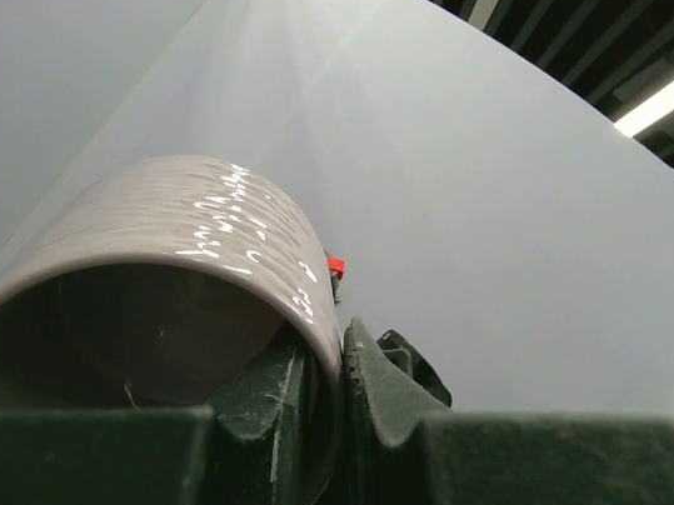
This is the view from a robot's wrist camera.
How far is pixel (x=130, y=18) from me, looking through this camera? (Unit: centimetres) -> 73.9 centimeters
How far do you reckon pixel (x=220, y=323) is from pixel (x=315, y=316)? (Unit: centimetres) -> 8.2 centimeters
what depth is pixel (x=220, y=323) at
(Unit: centimetres) -> 18.3 centimeters
Which is closer: pixel (x=315, y=316), pixel (x=0, y=194)? -> Pixel (x=315, y=316)
